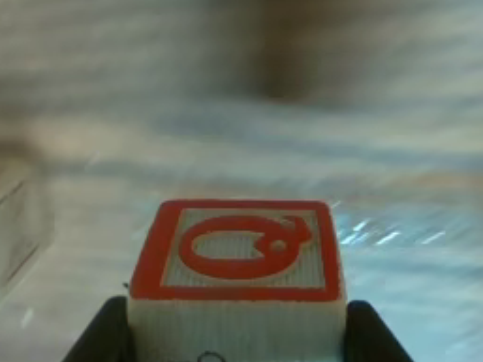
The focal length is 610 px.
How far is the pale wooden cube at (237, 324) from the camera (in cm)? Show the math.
True size: about 2.8 cm
Edges: (130, 322), (342, 326)
Size in pixels = sqrt((342 - 130)^2 + (326 - 322)^2) = 212 px
Depth = focal length * true size / size in pixels = 610 * 2.8 / 212 = 8.1 cm
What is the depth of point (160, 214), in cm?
9.9
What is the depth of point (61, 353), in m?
0.183
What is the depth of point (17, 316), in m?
0.181
